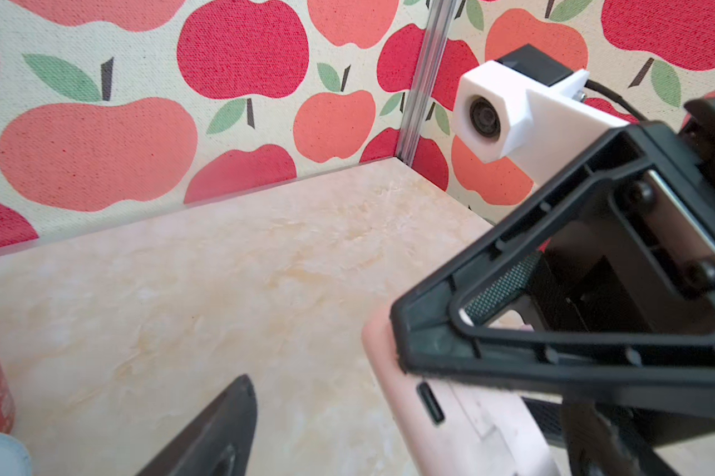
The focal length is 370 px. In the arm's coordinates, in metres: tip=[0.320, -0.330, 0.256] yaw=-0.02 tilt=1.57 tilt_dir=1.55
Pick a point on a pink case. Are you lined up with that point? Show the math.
Pink case: pixel (465, 440)
Going straight down, the gripper lands at: (408, 394)
Gap right in the picture: about 0.014 m
Gap up in the picture: about -0.009 m
Picture right, in the arm's axes = (cos(yaw), sin(yaw)) = (cos(-0.02), sin(-0.02)) = (1.000, -0.020)
Picture up, in the arm's axes = (-sin(yaw), cos(yaw)) = (0.020, 1.000)
Move = gap right * picture right + gap up * picture up = 0.014 * (1.000, -0.020) + (-0.009) * (0.020, 1.000) = (0.014, -0.009) m
Goal = tip + move = (0.320, -0.330) + (0.014, -0.009) = (0.334, -0.339) m
Length of the move = sqrt(0.014^2 + (-0.009)^2) = 0.017 m
Lined up (within 0.02 m)? 0.017 < 0.02, so yes
